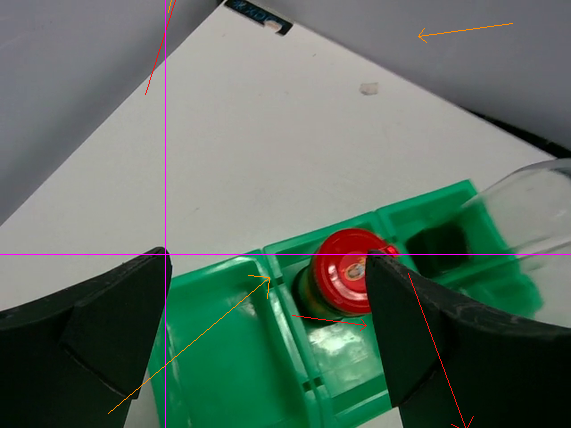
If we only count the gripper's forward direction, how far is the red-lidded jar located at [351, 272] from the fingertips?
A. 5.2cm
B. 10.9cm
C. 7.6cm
A
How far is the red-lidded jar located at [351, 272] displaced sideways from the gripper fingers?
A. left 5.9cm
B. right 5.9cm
B
